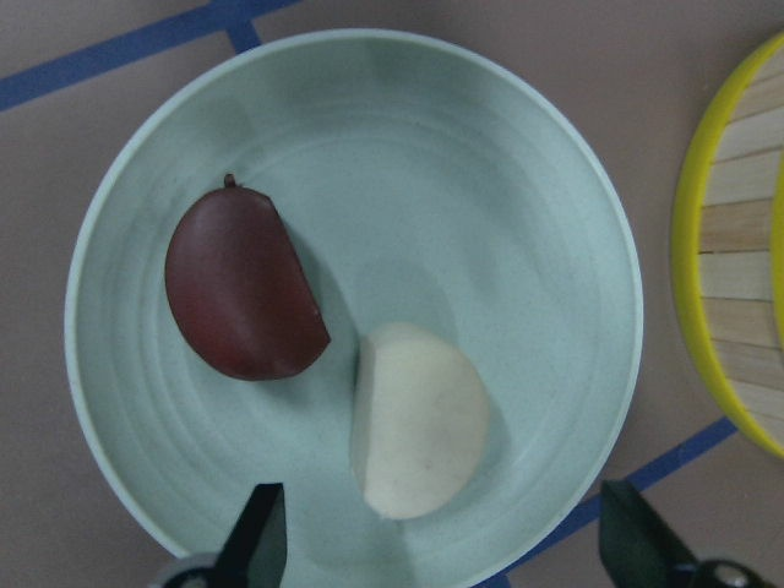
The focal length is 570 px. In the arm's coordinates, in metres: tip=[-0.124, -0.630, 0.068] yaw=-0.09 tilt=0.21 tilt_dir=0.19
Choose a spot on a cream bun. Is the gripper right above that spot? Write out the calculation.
Cream bun: at (418, 423)
Going straight down, the gripper lands at: (418, 470)
Offset right in the image ≈ 0.001 m
Offset up in the image ≈ 0.016 m
Image right, in the arm's axes = (cos(yaw), sin(yaw)) = (cos(-0.09), sin(-0.09)) = (0.996, -0.090)
Image up, in the arm's axes = (-sin(yaw), cos(yaw)) = (0.090, 0.996)
Move = offset right × image right + offset up × image up = 0.001 × (0.996, -0.090) + 0.016 × (0.090, 0.996) = (0.002, 0.016) m
Goal = tip + move = (-0.124, -0.630) + (0.002, 0.016) = (-0.122, -0.614) m
Distance to move = √(0.002² + 0.016²) = 0.016 m
Lined up (within 0.02 m)? 0.016 < 0.02, so yes
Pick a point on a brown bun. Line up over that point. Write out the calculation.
Brown bun: at (239, 294)
Going straight down, the gripper lands at: (418, 470)
Offset right in the image ≈ -0.055 m
Offset up in the image ≈ 0.059 m
Image right, in the arm's axes = (cos(yaw), sin(yaw)) = (cos(-0.09), sin(-0.09)) = (0.996, -0.090)
Image up, in the arm's axes = (-sin(yaw), cos(yaw)) = (0.090, 0.996)
Move = offset right × image right + offset up × image up = -0.055 × (0.996, -0.090) + 0.059 × (0.090, 0.996) = (-0.049, 0.064) m
Goal = tip + move = (-0.124, -0.630) + (-0.049, 0.064) = (-0.173, -0.566) m
Distance to move = √((-0.049)² + 0.064²) = 0.081 m
Lined up before moving (within 0.02 m)? 0.081 ≥ 0.02, so no
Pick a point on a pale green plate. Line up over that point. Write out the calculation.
Pale green plate: at (490, 185)
Going straight down, the gripper lands at: (418, 470)
Offset right in the image ≈ 0.037 m
Offset up in the image ≈ 0.098 m
Image right, in the arm's axes = (cos(yaw), sin(yaw)) = (cos(-0.09), sin(-0.09)) = (0.996, -0.090)
Image up, in the arm's axes = (-sin(yaw), cos(yaw)) = (0.090, 0.996)
Move = offset right × image right + offset up × image up = 0.037 × (0.996, -0.090) + 0.098 × (0.090, 0.996) = (0.046, 0.094) m
Goal = tip + move = (-0.124, -0.630) + (0.046, 0.094) = (-0.078, -0.536) m
Distance to move = √(0.046² + 0.094²) = 0.105 m
Lined up before moving (within 0.02 m)? 0.105 ≥ 0.02, so no
